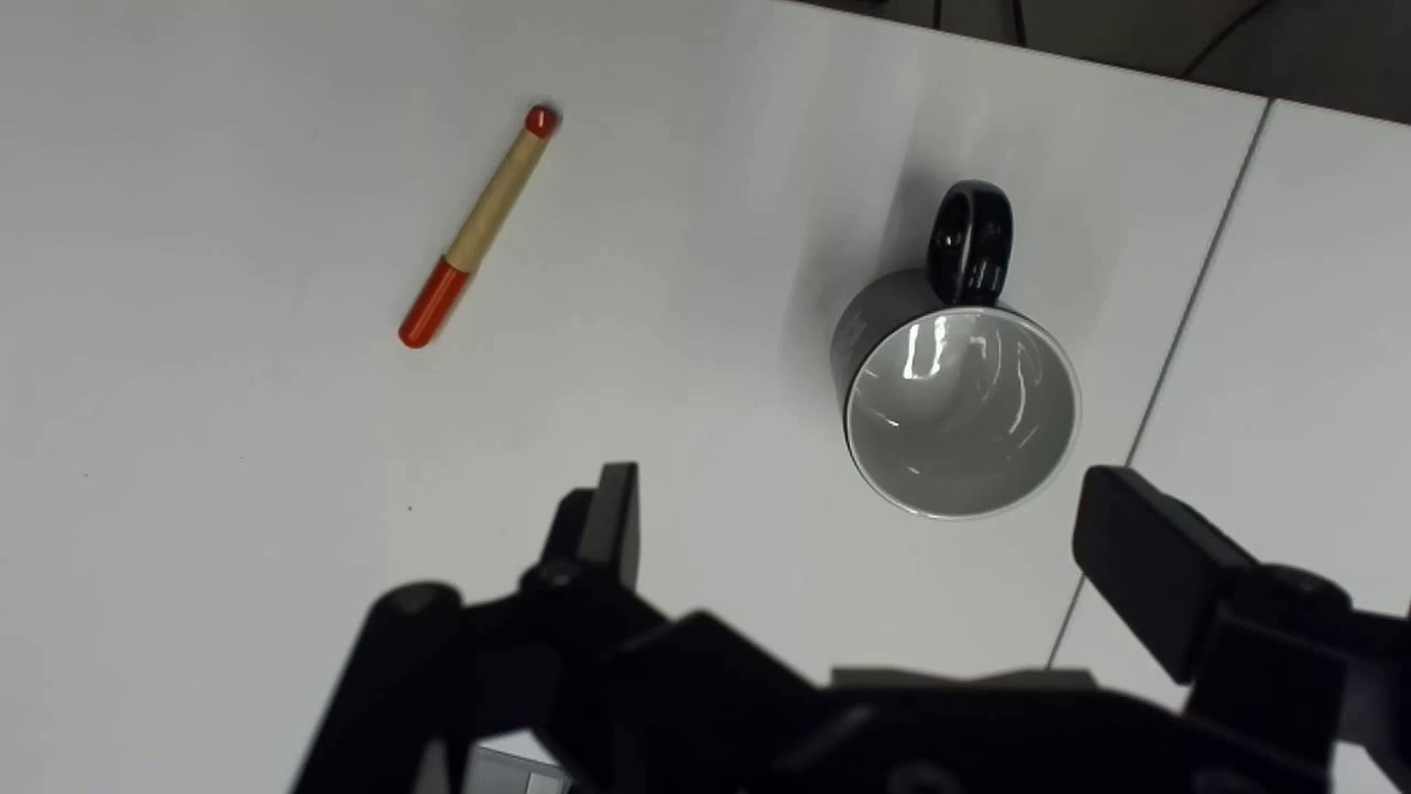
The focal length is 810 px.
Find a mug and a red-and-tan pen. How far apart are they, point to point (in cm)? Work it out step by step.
Mug: pixel (959, 429), depth ≈ 37.2 cm
Red-and-tan pen: pixel (480, 229), depth ≈ 38.4 cm
Difference in the image plane ≈ 24.3 cm
Depth difference = 38.4 - 37.2 = 1.2 cm
Distance = sqrt(difference in the image plane^2 + depth difference^2) = sqrt(24.3^2 + 1.2^2) = 24.3 cm
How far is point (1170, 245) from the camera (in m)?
0.368
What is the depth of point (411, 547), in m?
0.449
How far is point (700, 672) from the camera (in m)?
0.090
